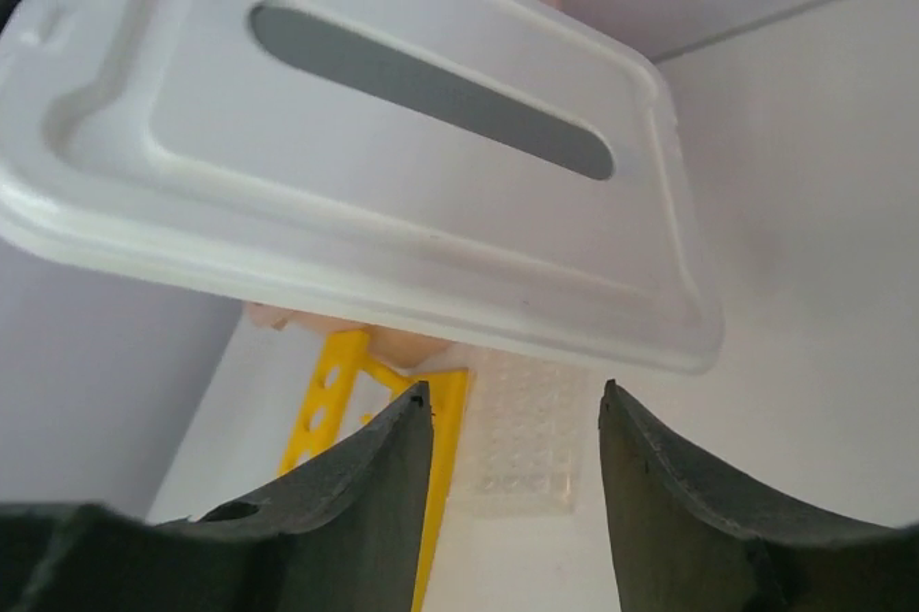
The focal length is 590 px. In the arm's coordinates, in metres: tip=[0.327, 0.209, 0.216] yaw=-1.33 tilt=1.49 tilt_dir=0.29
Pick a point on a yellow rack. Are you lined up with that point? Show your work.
Yellow rack: at (334, 389)
Where the gripper would land if it went straight down: (753, 551)
Error right in the image ≈ -0.237 m
Error up in the image ≈ 0.123 m
Image right, in the arm's axes = (cos(yaw), sin(yaw)) = (cos(-1.33), sin(-1.33)) = (0.238, -0.971)
Image up, in the arm's axes = (-sin(yaw), cos(yaw)) = (0.971, 0.238)
Move = error right × image right + error up × image up = -0.237 × (0.238, -0.971) + 0.123 × (0.971, 0.238) = (0.063, 0.259) m
Goal = tip + move = (0.327, 0.209) + (0.063, 0.259) = (0.390, 0.468) m
Distance to move = √(0.063² + 0.259²) = 0.267 m
Lined up (within 0.02 m)? 0.267 ≥ 0.02, so no
